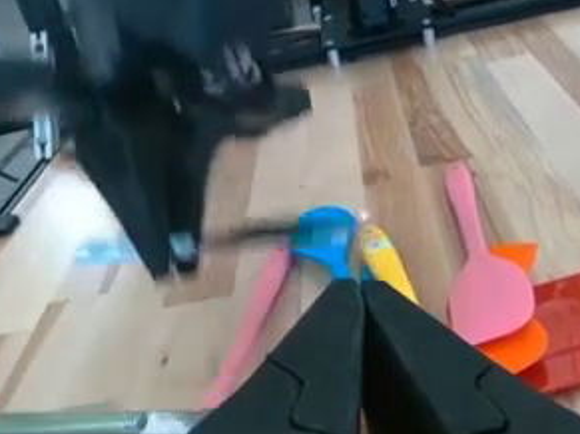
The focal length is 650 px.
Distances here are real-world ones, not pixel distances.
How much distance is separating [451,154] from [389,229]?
0.332ft

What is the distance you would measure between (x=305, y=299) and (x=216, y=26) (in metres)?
0.17

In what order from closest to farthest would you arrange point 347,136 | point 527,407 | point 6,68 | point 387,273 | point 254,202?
point 527,407, point 6,68, point 387,273, point 254,202, point 347,136

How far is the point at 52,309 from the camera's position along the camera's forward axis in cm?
43.7

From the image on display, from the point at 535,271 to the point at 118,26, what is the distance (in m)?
0.25

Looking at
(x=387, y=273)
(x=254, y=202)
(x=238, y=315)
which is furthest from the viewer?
(x=254, y=202)

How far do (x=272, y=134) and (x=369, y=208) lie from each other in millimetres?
181

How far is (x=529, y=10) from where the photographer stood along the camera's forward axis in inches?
27.90

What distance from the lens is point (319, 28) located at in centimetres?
76.6

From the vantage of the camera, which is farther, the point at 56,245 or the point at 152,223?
the point at 56,245

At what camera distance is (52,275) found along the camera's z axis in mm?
476

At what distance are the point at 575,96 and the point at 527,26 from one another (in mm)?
195

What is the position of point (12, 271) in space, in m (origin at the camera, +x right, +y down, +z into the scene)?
(-0.210, 0.041, 0.495)

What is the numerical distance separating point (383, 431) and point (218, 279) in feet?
1.11

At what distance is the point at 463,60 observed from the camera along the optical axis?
25.18 inches

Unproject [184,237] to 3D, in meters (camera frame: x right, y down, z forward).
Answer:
(-0.051, 0.010, 0.314)

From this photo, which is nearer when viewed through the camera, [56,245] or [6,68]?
[6,68]

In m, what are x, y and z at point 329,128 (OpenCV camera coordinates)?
(0.036, -0.080, 0.580)

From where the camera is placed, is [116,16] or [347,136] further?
[347,136]

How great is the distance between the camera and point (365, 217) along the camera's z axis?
17.30 inches

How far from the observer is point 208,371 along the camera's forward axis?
0.35m

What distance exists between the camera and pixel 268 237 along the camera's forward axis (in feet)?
1.47

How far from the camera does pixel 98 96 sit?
11.28 inches
